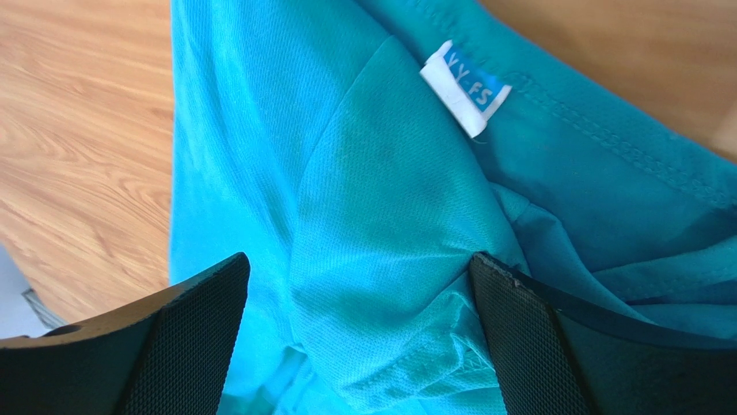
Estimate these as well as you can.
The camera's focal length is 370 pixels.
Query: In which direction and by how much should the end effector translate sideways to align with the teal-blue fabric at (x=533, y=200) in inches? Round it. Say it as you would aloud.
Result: Two inches to the right
